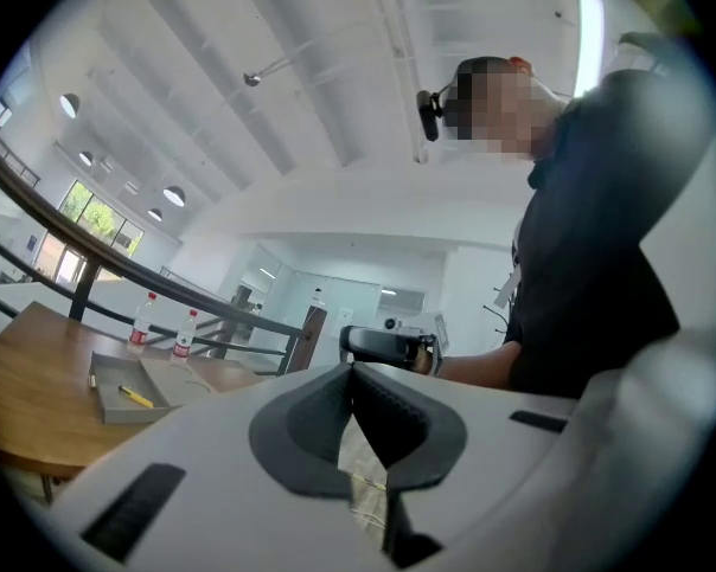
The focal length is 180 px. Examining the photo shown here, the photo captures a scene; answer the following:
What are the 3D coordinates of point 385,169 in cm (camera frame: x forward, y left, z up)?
(231.3, -41.9, 169.9)

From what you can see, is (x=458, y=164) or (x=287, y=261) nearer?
(x=458, y=164)

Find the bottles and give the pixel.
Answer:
(139, 321)

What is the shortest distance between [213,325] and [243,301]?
21.91 inches

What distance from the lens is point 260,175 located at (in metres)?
3.389

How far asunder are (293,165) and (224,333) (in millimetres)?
3409

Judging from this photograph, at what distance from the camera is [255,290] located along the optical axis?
161.75 inches

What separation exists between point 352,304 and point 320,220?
211.8 cm

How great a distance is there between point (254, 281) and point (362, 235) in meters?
3.306

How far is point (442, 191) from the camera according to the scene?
1.847 m

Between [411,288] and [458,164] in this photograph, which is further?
[411,288]

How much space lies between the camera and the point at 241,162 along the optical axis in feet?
9.915

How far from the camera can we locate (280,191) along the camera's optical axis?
3.019 meters

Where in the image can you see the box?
(114,411)

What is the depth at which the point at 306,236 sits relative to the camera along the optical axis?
2.421 meters

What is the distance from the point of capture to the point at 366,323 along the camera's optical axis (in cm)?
366.8

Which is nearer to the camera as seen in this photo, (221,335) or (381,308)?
(221,335)

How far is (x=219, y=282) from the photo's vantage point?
2993 mm

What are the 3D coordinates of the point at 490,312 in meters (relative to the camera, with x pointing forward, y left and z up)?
(1.289, -1.091, -0.222)
